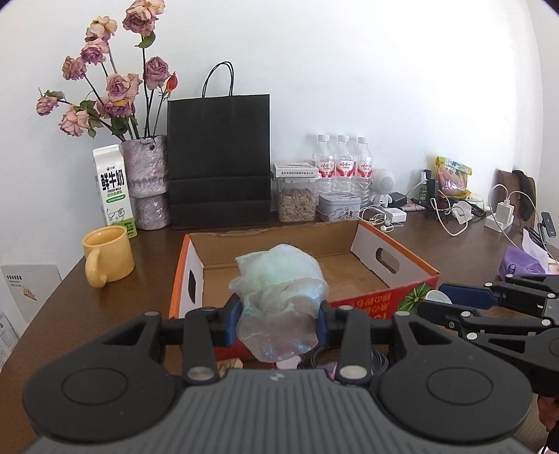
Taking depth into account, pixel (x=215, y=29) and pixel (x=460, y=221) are 93.1 centimeters apart.
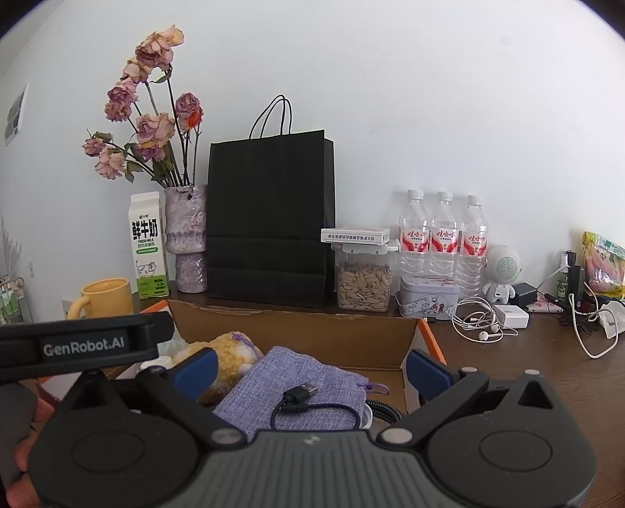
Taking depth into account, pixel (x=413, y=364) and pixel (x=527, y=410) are 6.7 centimeters apart.
